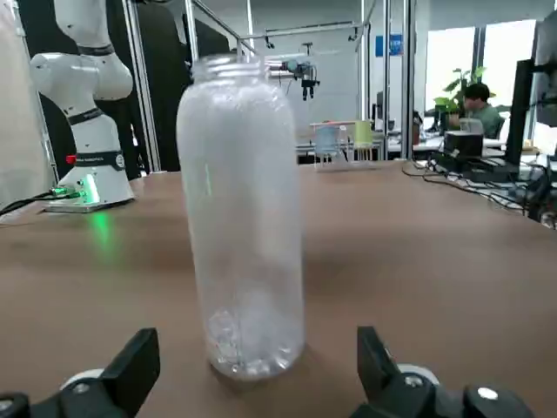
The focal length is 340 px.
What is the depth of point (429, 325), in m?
0.321
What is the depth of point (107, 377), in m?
0.106
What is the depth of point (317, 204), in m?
0.814
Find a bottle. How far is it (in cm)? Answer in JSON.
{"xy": [237, 141], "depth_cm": 22.3}
